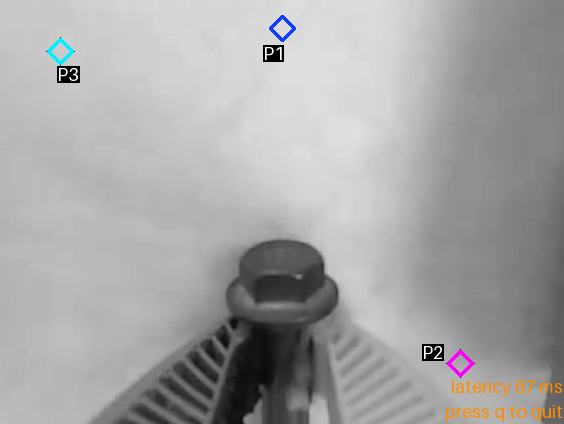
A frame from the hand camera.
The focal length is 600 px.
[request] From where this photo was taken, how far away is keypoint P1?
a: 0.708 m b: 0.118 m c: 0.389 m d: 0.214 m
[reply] b
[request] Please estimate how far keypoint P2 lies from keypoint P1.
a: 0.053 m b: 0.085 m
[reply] b
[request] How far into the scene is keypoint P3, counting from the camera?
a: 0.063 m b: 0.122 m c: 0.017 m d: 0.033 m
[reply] b
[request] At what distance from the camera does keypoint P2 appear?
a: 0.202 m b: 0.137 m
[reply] b
